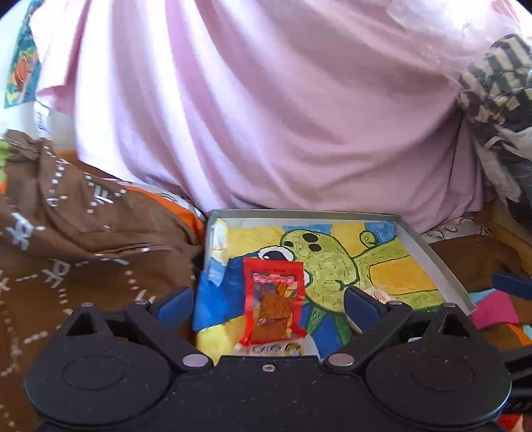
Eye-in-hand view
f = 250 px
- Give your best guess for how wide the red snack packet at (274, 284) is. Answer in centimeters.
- Approx. 6.7 cm
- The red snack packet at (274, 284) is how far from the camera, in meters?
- Approx. 0.303 m
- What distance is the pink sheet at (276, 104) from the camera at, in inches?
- Approx. 13.9 in
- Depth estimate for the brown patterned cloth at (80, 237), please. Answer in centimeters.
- Approx. 18.2 cm
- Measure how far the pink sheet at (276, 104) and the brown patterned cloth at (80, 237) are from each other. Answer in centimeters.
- Approx. 32.4 cm
